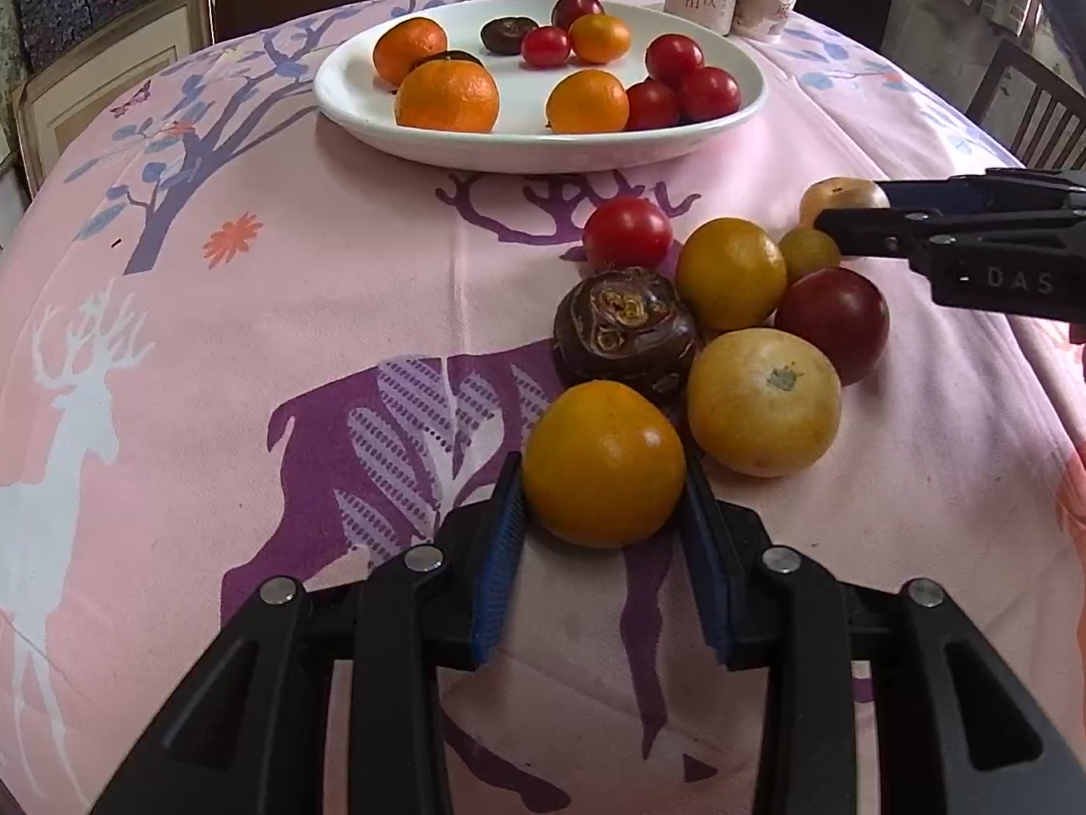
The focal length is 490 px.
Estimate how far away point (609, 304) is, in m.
0.138
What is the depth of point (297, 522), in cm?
11.0
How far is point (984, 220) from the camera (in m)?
0.112
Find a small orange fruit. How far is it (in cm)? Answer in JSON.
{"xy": [604, 464], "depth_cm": 9.8}
